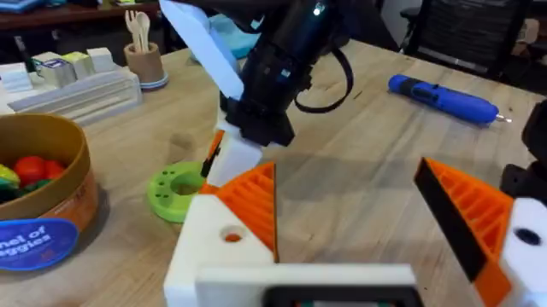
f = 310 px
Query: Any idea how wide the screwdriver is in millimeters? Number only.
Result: 43
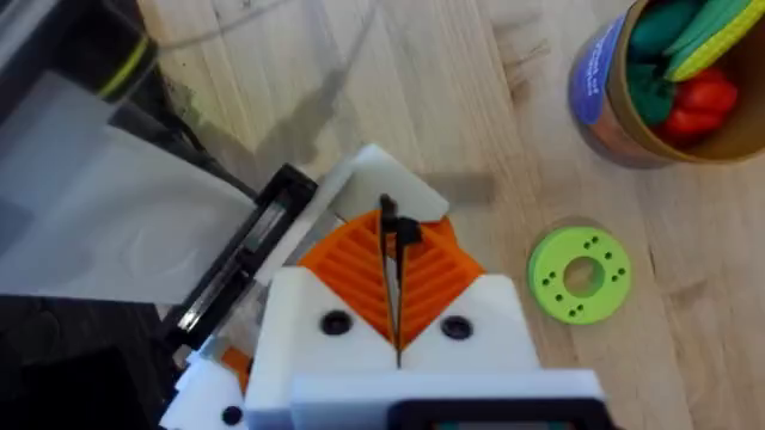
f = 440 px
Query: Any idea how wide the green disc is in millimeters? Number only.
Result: 91
